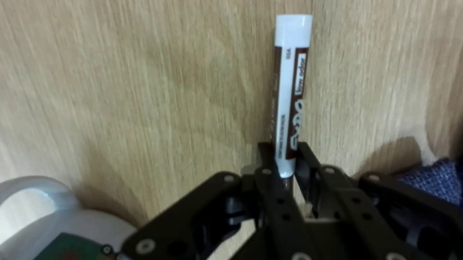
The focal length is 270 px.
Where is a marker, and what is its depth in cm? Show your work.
Location: (289, 97)
Edges: (284, 178), (294, 14)
Apparent size = √((294 − 284)² + (178 − 14)²) = 164 px
True size ≈ 8.9 cm
Depth = focal length × true size / apparent size = 270 × 8.9 / 164 = 14.7 cm
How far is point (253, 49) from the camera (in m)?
0.15
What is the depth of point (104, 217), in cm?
18.8
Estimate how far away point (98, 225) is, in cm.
17.7
